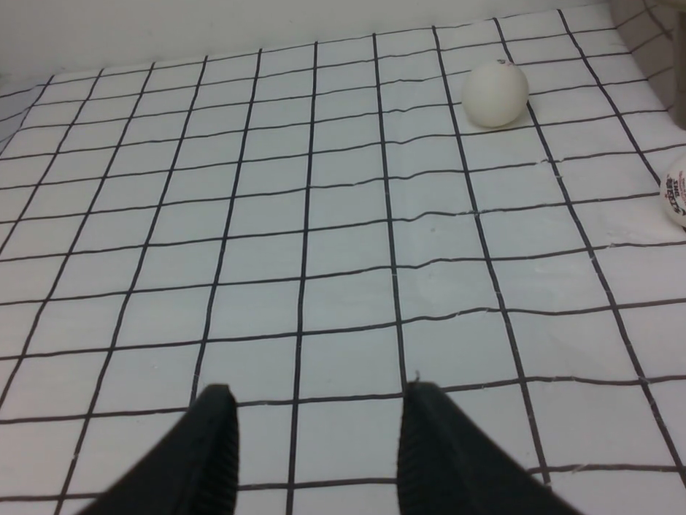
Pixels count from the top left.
[request] Which one's nearer, point (437, 375) or point (324, 180)?
[reply] Point (437, 375).
[request] How far off is point (58, 442) from whoever took this picture?
[reply] 10.3 inches.
[request] Checking: how far is point (583, 261) from my camera right now?
[reply] 12.6 inches.
[request] Can you tell how far point (476, 181) is from the camera?
[reply] 14.7 inches.
[request] Guess how far point (14, 397) is from the lens.
[reply] 11.0 inches.
